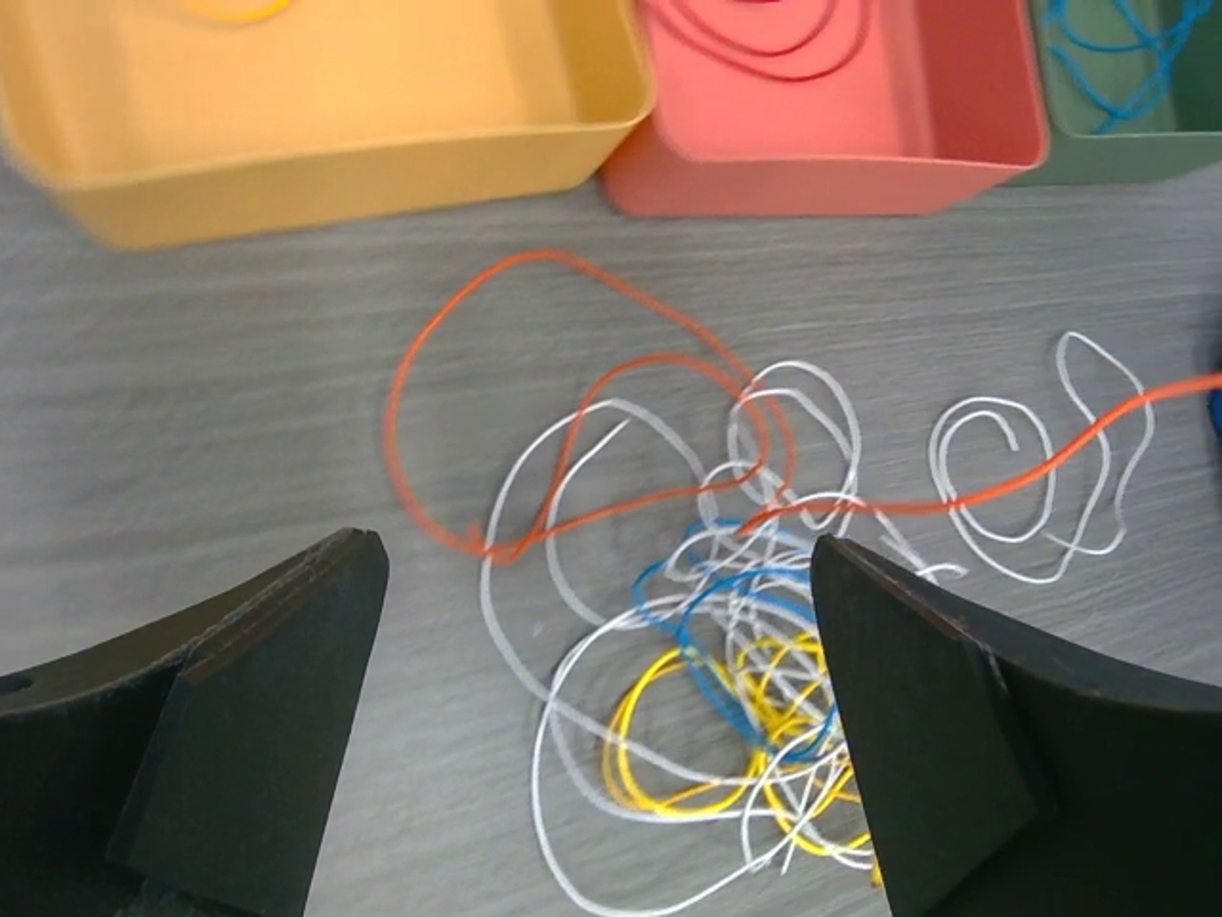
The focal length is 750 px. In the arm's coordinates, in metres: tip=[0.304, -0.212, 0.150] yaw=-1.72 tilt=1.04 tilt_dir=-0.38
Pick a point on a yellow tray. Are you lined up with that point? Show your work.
Yellow tray: at (172, 125)
Going straight down, the gripper lands at: (466, 552)
Error right in the image ~ -0.102 m
Error up in the image ~ 0.140 m
Image right, in the arm's axes = (cos(yaw), sin(yaw)) = (cos(-1.72), sin(-1.72)) = (-0.149, -0.989)
Image up, in the arm's axes = (-sin(yaw), cos(yaw)) = (0.989, -0.149)
Move = error right * image right + error up * image up = -0.102 * (-0.149, -0.989) + 0.140 * (0.989, -0.149) = (0.154, 0.080) m
New position = tip + move = (0.304, -0.212) + (0.154, 0.080) = (0.458, -0.132) m
Distance to move = sqrt(0.154**2 + 0.080**2) = 0.174 m
Lined up (within 0.02 m)? 0.174 >= 0.02, so no
